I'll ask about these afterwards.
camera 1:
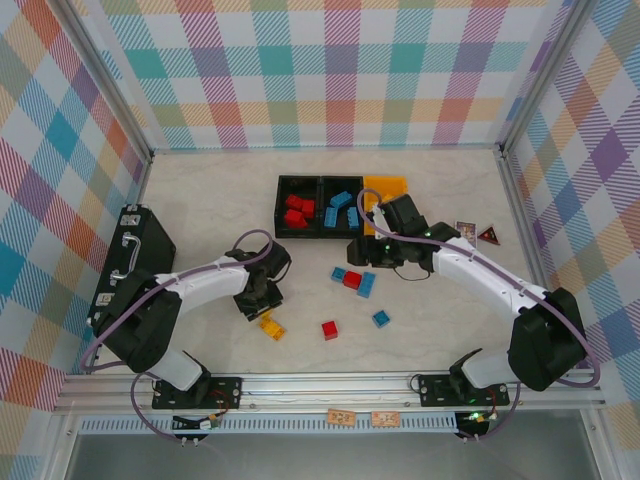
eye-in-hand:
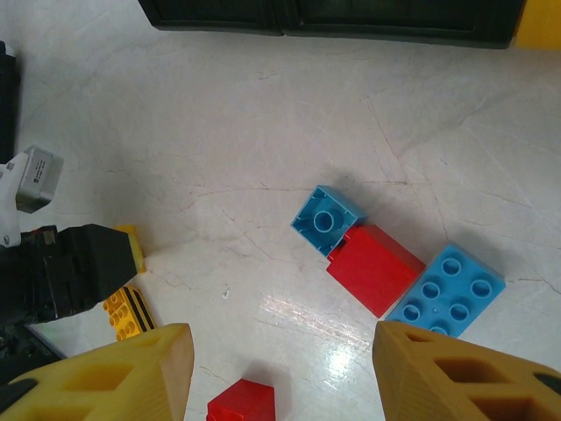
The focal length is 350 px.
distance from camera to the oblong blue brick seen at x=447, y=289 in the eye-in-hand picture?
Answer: 17.5cm from the camera.
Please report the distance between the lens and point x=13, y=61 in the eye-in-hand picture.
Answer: Approximately 42.5cm.
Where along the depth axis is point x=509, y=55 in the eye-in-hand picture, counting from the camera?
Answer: Looks like 17.4cm.
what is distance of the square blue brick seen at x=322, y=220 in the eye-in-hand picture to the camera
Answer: Maybe 21.1cm.
